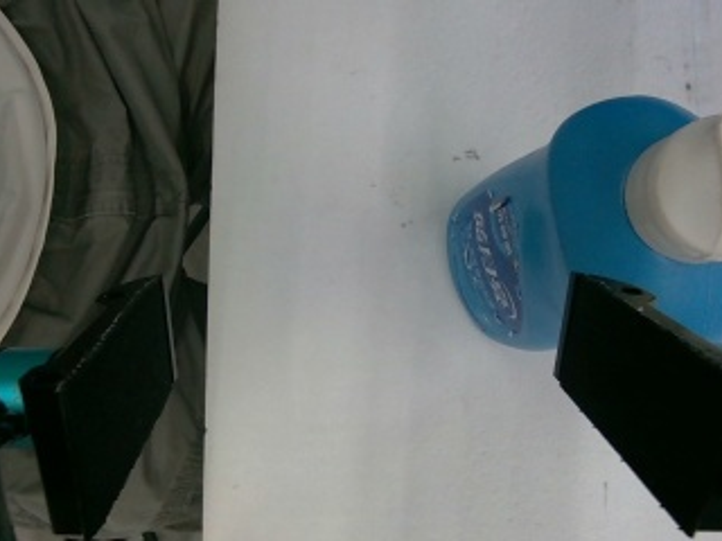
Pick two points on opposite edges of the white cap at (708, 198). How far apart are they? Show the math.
Actual size ≈ 3.1 cm
Edge pixels: (708, 118), (708, 260)
Size in the image = 260 - 118 = 142 px
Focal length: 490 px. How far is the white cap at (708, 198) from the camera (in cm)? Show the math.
Distance = focal length * actual size / size in the image = 490 * 3.1 / 142 = 10.7 cm
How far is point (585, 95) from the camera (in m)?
0.299
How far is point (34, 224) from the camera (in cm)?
30.3
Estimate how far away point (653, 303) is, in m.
0.084
